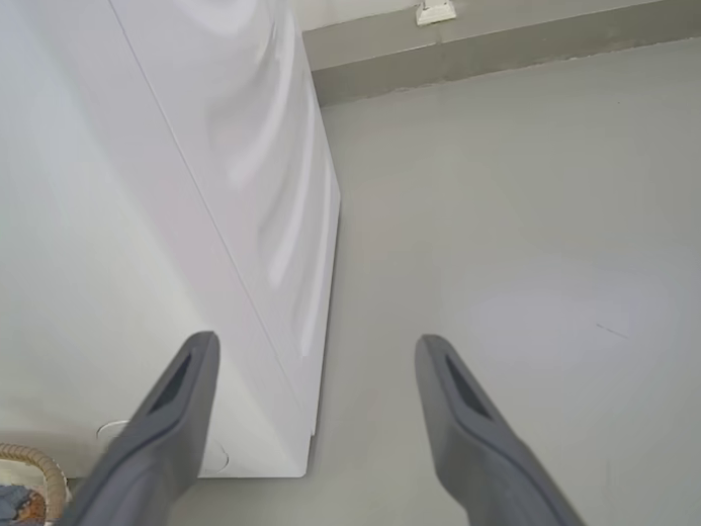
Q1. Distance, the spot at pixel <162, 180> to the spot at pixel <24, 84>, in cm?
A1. approximately 6.8 centimeters

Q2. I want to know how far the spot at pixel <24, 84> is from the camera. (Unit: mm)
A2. approximately 161 millimeters

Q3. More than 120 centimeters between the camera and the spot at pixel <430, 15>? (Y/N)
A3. N

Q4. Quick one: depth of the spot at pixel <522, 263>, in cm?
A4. approximately 52.6 centimeters

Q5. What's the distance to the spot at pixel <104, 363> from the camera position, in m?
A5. approximately 0.279 meters

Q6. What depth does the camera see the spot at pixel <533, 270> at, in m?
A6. approximately 0.518 meters

